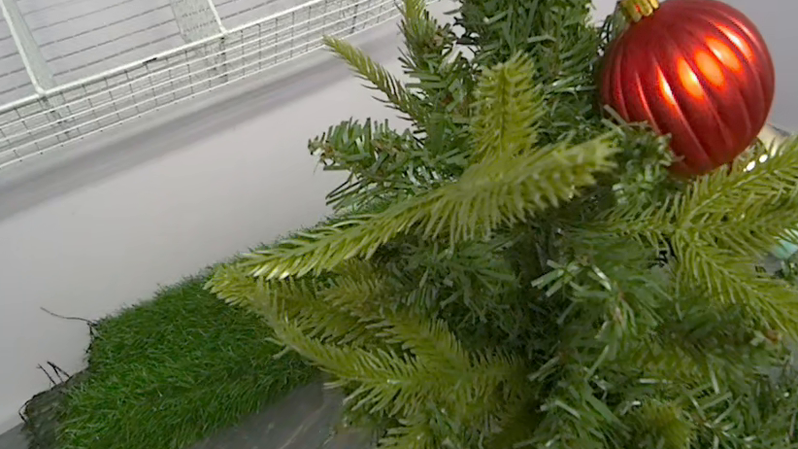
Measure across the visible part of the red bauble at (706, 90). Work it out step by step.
Actual size ≈ 5.7 cm
Edge pixels: (625, 12), (755, 137)
Size in the image = sqrt((755 - 625)^2 + (137 - 12)^2) = 180 px
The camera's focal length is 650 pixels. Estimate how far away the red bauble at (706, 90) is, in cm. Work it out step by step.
Distance = focal length * actual size / size in the image = 650 * 5.7 / 180 = 20.6 cm
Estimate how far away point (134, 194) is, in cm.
62.0
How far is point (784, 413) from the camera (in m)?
0.28
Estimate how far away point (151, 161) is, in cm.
61.9
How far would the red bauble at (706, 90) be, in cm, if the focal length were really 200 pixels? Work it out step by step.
Distance = focal length * actual size / size in the image = 200 * 5.7 / 180 = 6.3 cm
